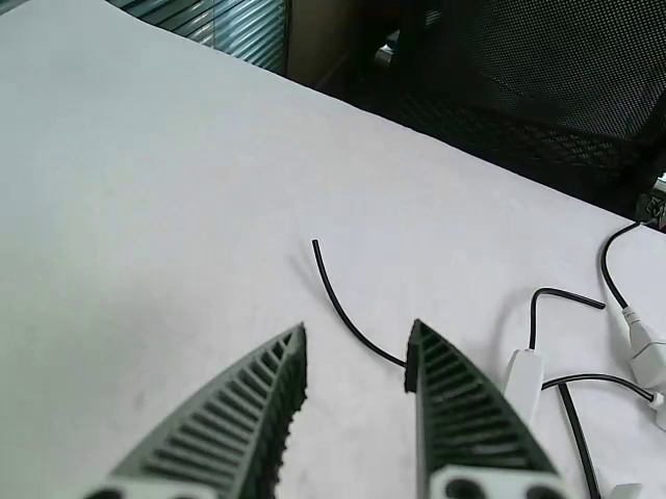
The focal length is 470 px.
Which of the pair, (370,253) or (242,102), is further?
(242,102)

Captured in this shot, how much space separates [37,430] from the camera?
0.248 m

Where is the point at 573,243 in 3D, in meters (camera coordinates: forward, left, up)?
(0.405, -0.207, 0.006)

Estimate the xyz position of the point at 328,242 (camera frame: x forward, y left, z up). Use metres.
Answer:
(0.362, 0.003, 0.006)

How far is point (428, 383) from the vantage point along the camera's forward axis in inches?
4.12

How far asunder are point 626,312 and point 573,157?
1.356ft

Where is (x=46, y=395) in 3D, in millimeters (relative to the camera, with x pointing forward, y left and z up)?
(260, 158, -80)

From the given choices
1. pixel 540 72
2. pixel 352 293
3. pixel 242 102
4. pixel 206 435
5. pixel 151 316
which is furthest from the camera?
pixel 540 72

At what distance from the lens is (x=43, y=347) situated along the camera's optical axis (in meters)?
0.276

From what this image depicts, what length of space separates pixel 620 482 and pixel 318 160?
1.049 feet

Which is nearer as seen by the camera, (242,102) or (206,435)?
(206,435)

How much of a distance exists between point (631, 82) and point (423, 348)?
0.645 metres

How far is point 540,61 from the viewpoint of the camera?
2.046ft

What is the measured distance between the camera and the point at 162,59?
481mm

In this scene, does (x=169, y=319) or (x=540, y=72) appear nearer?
(x=169, y=319)

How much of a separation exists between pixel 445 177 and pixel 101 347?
31.3 centimetres

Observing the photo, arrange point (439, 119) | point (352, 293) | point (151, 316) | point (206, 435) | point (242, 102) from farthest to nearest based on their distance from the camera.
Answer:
point (439, 119) > point (242, 102) > point (352, 293) > point (151, 316) > point (206, 435)

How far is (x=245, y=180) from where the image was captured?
0.391 m

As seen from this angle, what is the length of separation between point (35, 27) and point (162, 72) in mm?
148

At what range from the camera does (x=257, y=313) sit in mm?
313

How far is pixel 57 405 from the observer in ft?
0.845

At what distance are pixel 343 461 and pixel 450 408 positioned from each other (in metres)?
0.188

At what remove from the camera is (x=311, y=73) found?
1.136 metres
